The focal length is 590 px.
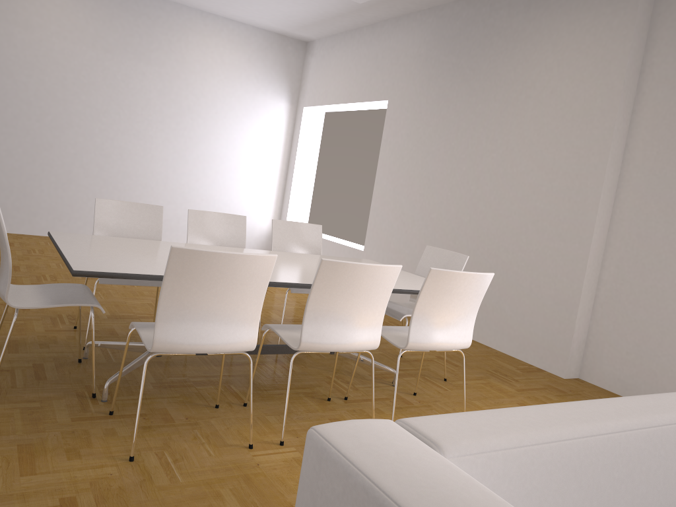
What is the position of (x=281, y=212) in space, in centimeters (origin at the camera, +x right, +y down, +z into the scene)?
(-93, -48, 968)

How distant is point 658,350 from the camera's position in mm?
4403

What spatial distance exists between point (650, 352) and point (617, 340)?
0.28 m

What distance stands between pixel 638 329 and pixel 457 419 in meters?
4.03

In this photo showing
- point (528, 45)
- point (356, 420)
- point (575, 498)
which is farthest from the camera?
point (528, 45)

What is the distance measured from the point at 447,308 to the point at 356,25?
19.2 ft

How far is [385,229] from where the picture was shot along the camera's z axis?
7.17m

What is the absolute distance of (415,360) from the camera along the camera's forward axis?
4.70 metres

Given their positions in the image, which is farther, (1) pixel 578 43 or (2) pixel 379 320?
(1) pixel 578 43

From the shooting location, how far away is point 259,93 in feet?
30.1

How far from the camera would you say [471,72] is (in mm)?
6129

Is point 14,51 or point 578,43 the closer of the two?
point 578,43

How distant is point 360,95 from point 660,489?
23.3 ft

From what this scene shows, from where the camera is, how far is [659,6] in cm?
464

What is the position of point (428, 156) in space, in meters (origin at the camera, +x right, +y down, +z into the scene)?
(1.02, -0.95, 6.60)

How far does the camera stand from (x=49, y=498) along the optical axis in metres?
2.10

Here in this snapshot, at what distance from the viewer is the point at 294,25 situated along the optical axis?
28.0ft

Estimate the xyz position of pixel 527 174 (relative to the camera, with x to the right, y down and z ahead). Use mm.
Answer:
(1740, -613, 5384)

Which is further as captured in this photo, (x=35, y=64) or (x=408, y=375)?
(x=35, y=64)

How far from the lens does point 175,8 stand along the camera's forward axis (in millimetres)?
8328

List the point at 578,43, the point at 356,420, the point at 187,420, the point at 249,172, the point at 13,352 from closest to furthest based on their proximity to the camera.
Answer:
the point at 356,420 < the point at 187,420 < the point at 13,352 < the point at 578,43 < the point at 249,172

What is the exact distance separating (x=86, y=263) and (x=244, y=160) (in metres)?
6.59

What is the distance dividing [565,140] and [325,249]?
4.05 meters
